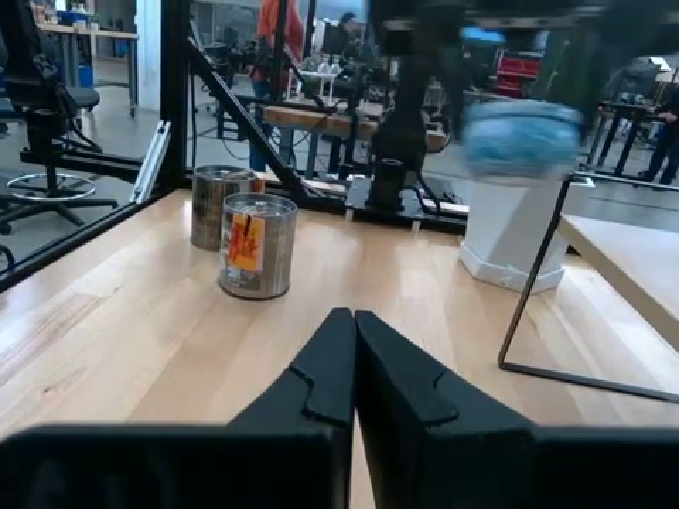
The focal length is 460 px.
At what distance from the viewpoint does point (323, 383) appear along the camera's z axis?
69mm

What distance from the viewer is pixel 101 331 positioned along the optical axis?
37.6 centimetres

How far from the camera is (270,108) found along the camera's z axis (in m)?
1.96

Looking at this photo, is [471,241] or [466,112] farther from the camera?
[471,241]

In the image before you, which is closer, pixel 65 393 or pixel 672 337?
pixel 672 337

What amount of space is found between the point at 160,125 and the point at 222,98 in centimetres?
11.4

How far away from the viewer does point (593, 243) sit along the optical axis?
0.950 feet

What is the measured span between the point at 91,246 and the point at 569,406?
0.52 metres

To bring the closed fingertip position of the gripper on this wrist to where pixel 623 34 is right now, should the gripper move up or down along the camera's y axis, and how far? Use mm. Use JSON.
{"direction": "up", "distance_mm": 137}

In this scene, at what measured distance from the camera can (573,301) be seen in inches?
22.65

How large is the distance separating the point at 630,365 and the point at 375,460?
1.545ft

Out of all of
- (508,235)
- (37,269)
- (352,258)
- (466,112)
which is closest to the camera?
(466,112)

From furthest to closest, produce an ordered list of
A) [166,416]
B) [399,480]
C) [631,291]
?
[166,416] > [631,291] > [399,480]

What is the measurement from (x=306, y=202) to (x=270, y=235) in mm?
335

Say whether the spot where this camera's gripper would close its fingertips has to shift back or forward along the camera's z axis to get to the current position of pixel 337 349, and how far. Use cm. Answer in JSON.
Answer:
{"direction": "back", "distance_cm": 2.8}

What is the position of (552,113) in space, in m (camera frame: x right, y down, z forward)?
(0.113, -0.075, 0.249)

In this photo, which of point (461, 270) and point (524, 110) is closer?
point (524, 110)

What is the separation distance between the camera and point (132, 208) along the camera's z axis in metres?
0.65

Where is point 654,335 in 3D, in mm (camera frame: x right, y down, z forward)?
(348, 90, 524)

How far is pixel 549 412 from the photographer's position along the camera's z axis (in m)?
0.37

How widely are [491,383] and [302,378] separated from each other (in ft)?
1.20

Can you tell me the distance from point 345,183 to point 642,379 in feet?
1.84

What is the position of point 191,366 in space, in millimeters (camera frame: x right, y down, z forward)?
(-117, 88, 354)

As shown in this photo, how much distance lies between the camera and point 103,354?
1.149ft

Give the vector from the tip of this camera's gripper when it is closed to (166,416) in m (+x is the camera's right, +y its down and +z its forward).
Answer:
(-0.122, 0.091, 0.193)

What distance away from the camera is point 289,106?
2026 millimetres

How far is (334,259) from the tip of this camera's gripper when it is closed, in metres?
0.48
